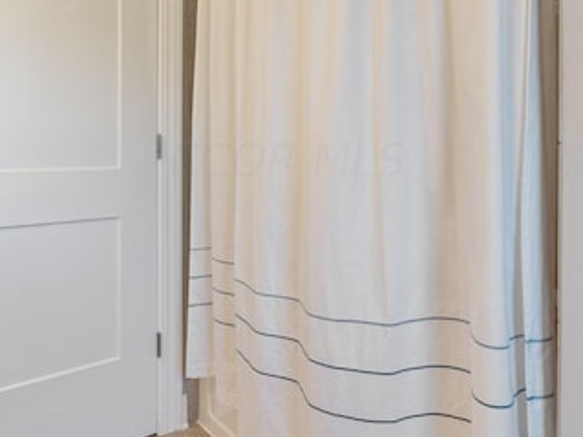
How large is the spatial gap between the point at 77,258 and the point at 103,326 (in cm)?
27

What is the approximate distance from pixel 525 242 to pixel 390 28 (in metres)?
0.50

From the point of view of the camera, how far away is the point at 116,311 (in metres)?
1.84

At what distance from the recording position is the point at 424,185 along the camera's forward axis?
3.25 feet

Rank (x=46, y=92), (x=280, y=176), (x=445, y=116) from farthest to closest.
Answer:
(x=46, y=92), (x=280, y=176), (x=445, y=116)

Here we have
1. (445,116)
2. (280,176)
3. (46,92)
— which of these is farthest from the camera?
(46,92)

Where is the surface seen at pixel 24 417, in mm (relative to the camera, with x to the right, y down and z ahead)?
(-900, 656, 1697)

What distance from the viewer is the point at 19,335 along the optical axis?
64.9 inches

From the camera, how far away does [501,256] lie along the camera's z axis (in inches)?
33.0

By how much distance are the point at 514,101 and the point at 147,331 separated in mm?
1581

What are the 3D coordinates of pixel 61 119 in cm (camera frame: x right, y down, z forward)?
(-80, -35, 161)

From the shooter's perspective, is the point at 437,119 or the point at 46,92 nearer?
the point at 437,119

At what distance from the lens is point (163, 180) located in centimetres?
186

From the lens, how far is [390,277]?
3.42 feet

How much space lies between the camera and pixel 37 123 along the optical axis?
5.15 feet

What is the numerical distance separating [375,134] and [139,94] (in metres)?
1.10

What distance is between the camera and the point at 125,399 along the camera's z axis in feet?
6.23

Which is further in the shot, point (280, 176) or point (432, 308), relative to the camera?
point (280, 176)

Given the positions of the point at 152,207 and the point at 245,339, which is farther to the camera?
the point at 152,207

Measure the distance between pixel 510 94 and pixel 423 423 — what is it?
70cm

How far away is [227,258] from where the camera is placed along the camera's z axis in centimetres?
155

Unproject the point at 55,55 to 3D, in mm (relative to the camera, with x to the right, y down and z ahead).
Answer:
(-808, -561, 1566)

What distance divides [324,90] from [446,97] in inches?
11.5
